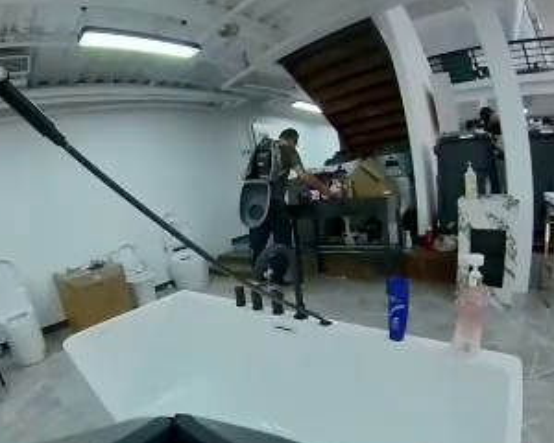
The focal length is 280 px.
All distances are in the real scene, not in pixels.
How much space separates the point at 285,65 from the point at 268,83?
0.892m

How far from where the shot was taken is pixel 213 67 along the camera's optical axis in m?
3.752

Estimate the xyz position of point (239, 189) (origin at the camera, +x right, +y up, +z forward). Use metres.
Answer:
(-0.620, 0.554, 4.809)

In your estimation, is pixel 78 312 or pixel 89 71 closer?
pixel 78 312

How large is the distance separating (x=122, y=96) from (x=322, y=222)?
2.782m

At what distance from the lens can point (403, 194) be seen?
11.318 feet

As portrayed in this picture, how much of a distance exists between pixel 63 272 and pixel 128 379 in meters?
2.201

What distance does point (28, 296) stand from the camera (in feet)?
6.951

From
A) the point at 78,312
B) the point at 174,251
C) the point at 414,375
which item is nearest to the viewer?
the point at 414,375

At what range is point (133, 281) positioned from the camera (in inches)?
103.53

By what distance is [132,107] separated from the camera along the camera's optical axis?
3.369m

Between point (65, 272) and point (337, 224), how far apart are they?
3171 millimetres

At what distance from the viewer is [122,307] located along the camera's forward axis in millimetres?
2263

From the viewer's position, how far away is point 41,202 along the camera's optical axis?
2368 millimetres

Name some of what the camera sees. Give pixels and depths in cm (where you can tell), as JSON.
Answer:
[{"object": "black taps", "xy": [274, 299]}, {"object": "white bathtub", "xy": [324, 384], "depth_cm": 89.0}]

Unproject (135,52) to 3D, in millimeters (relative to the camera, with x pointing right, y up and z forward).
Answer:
(-1422, 2002, 2771)

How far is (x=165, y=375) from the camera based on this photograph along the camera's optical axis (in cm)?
120.6

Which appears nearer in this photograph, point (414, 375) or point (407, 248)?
point (414, 375)
